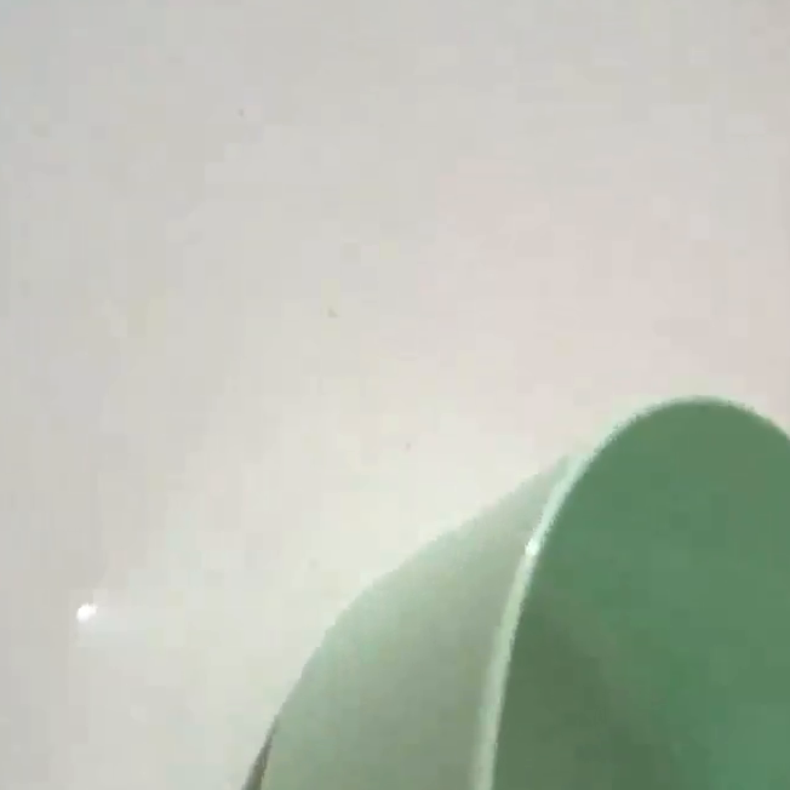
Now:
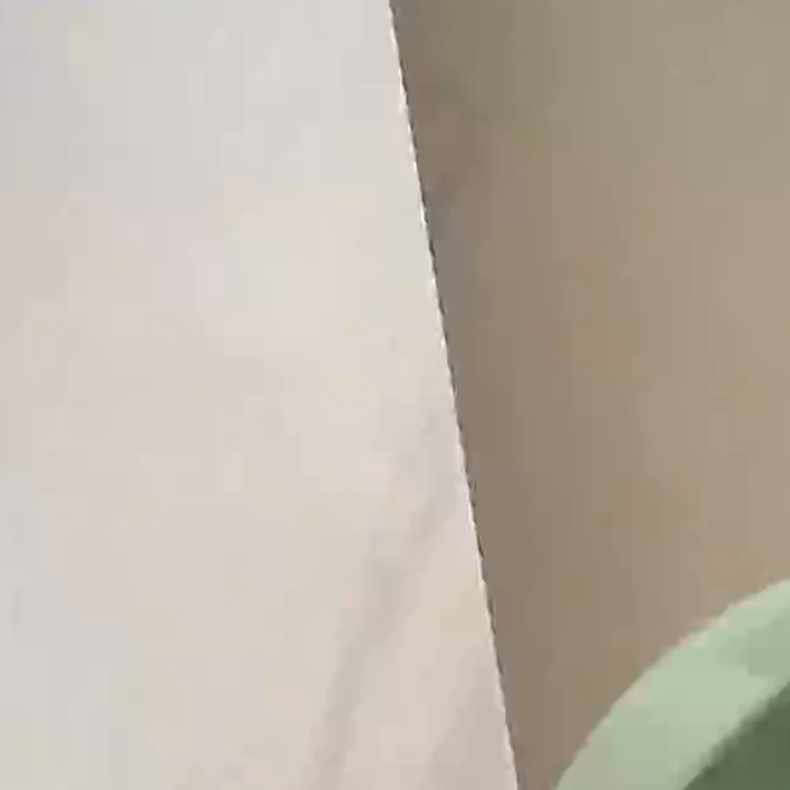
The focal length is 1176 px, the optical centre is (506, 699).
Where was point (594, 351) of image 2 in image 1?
out of view
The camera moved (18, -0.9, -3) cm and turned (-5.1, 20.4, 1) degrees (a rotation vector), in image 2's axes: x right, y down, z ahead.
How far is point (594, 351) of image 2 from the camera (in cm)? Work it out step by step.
Same point in image 1: out of view, so can't triangulate
Depth ≈ 100.3 cm
